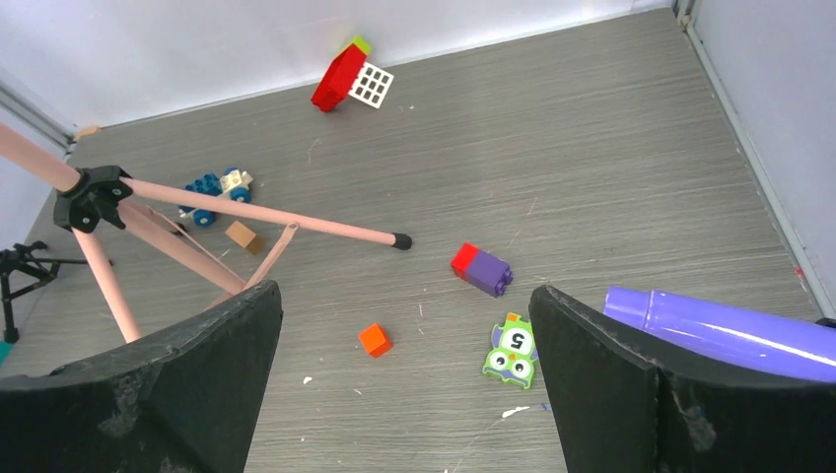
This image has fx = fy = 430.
Question: On a slide of this picture viewed from its reverse side, which way from the orange cube located at (375, 340) is the green owl block located at (511, 353), right or left?
Answer: Left

Question: Suppose the orange cube located at (375, 340) was accidentally set down in the green owl block located at (511, 353)'s spot. To return it, should it go left or right in this view?
Answer: Left

Question: Relative to the purple microphone, is the camera's pointing error a leftward one?
Answer: Yes

Question: If a depth image from this camera shows near things brighter, would the purple microphone appear brighter than the green owl block located at (511, 353)?
Answer: Yes

